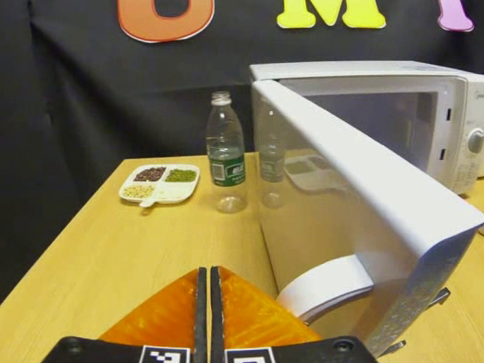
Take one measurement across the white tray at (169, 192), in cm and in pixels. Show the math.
Real span: about 15.4 cm
Edge pixels: (120, 186), (196, 183)
Span in pixels = sqrt((196 - 120)^2 + (186 - 183)^2) = 76 px
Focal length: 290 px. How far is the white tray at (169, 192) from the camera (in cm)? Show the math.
Distance = focal length * real span / span in pixels = 290 * 15.4 / 76 = 58.8 cm
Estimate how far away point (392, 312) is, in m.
0.087
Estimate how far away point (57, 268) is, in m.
0.339
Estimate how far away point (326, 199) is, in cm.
15.4
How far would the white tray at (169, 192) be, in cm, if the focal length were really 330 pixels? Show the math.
Distance = focal length * real span / span in pixels = 330 * 15.4 / 76 = 66.9 cm
